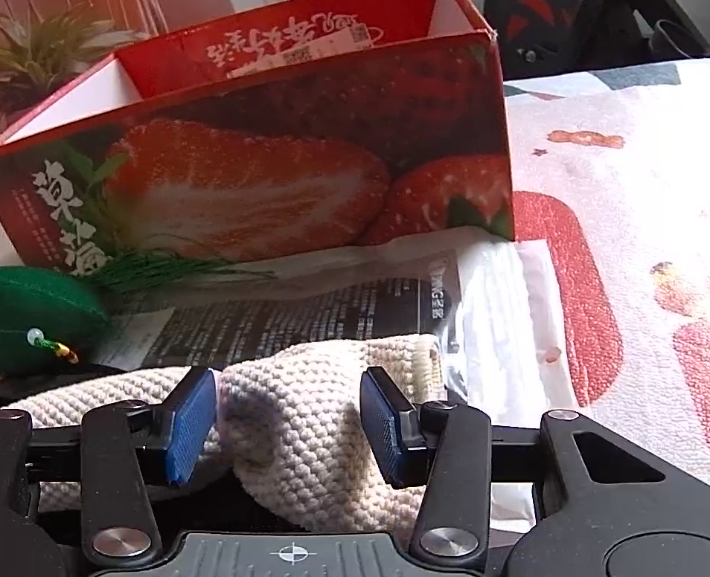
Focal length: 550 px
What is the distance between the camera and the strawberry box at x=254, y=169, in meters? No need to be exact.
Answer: 0.27 m from the camera.
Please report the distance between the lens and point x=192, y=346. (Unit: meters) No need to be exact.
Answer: Roughly 0.25 m.
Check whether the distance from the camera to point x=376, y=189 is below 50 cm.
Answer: Yes.
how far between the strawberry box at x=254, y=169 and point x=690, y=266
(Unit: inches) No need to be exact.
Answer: Estimated: 9 in.
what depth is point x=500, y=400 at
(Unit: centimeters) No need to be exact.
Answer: I'd say 20 cm.
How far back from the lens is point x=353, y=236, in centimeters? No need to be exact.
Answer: Around 29 cm.
